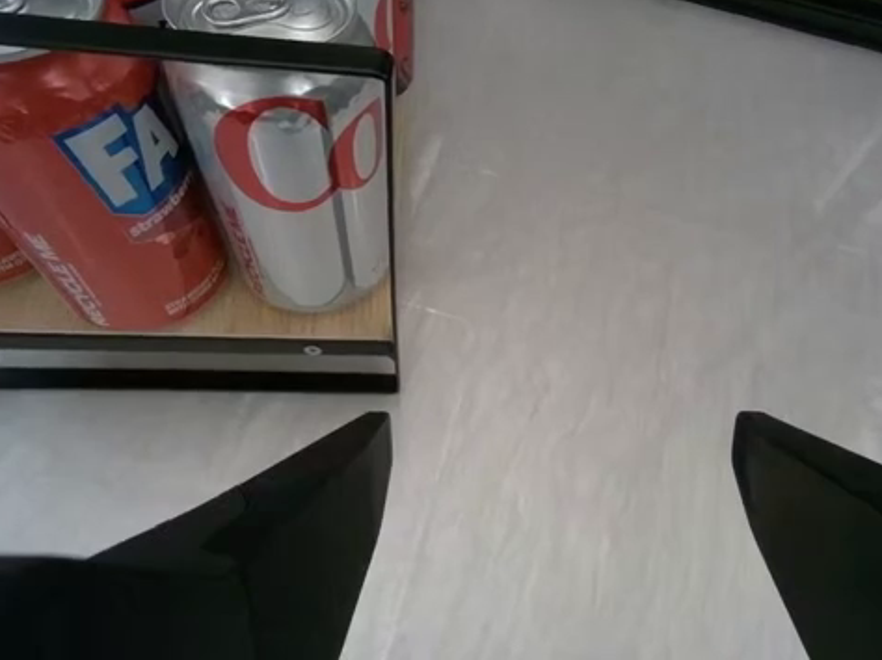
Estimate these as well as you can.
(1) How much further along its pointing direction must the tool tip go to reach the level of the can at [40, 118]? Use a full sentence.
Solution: The along-axis distance from the fingertips to the can at [40, 118] works out to 69 mm.
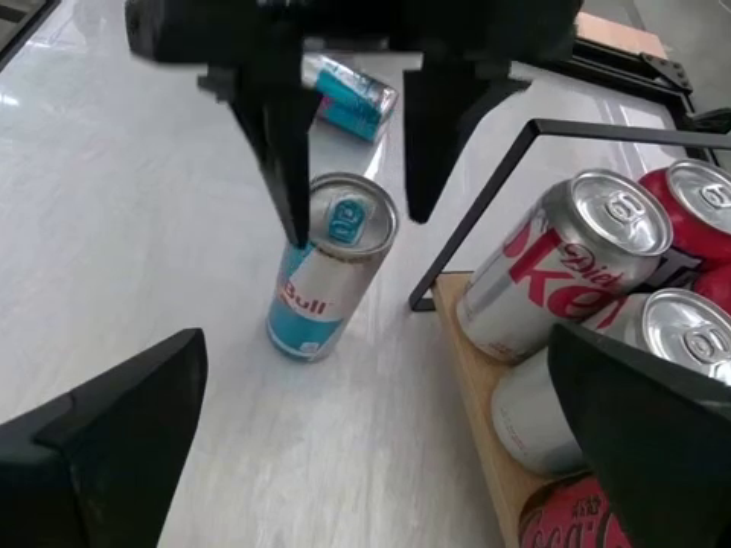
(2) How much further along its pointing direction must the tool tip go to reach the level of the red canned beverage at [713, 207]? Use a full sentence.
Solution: The along-axis distance from the fingertips to the red canned beverage at [713, 207] works out to 158 mm.
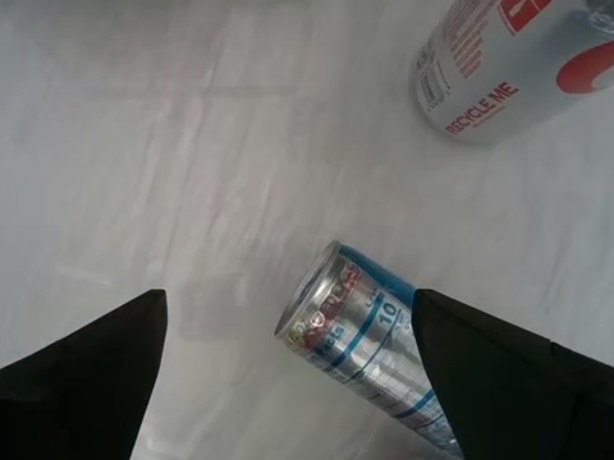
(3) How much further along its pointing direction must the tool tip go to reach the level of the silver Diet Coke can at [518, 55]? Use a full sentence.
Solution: The along-axis distance from the fingertips to the silver Diet Coke can at [518, 55] works out to 56 mm.
